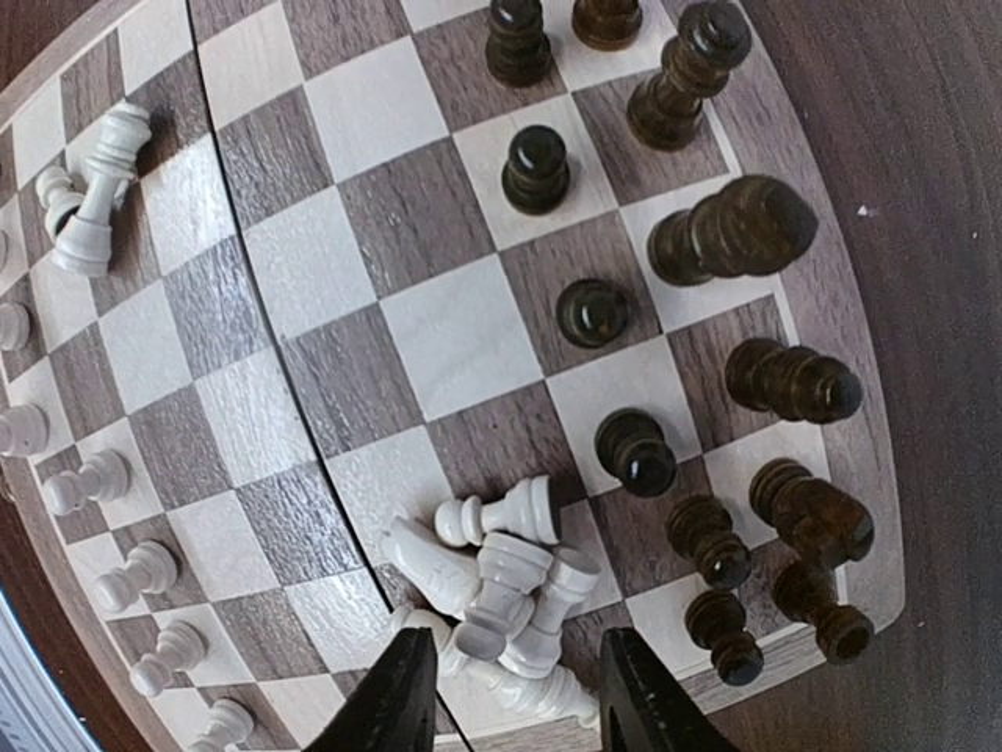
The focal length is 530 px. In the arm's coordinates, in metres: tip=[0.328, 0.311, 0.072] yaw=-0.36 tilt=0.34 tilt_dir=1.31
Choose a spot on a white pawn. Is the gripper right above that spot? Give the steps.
White pawn: pixel (179, 643)
Where the gripper would land: (519, 615)
Offset right in the picture ≈ -0.106 m
Offset up in the picture ≈ -0.030 m
Picture right, in the arm's axes = (cos(yaw), sin(yaw)) = (cos(-0.36), sin(-0.36)) = (0.936, -0.352)
Picture up, in the arm's axes = (-sin(yaw), cos(yaw)) = (0.352, 0.936)
Move = offset right × picture right + offset up × picture up = -0.106 × (0.936, -0.352) + (-0.030) × (0.352, 0.936) = (-0.110, 0.009) m
Target = tip + move = (0.328, 0.311) + (-0.110, 0.009) = (0.218, 0.320) m
Distance to move = √((-0.110)² + 0.009²) = 0.110 m
Lined up (within 0.02 m)? 0.110 ≥ 0.02, so no
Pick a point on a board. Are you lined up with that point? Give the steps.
Board: pixel (318, 351)
Where the gripper would land: (519, 615)
Offset right in the picture ≈ -0.047 m
Offset up in the picture ≈ 0.058 m
Picture right, in the arm's axes = (cos(yaw), sin(yaw)) = (cos(-0.36), sin(-0.36)) = (0.936, -0.352)
Picture up, in the arm's axes = (-sin(yaw), cos(yaw)) = (0.352, 0.936)
Move = offset right × picture right + offset up × picture up = -0.047 × (0.936, -0.352) + 0.058 × (0.352, 0.936) = (-0.024, 0.071) m
Target = tip + move = (0.328, 0.311) + (-0.024, 0.071) = (0.304, 0.382) m
Distance to move = √((-0.024)² + 0.071²) = 0.075 m
Lined up (within 0.02 m)? 0.075 ≥ 0.02, so no
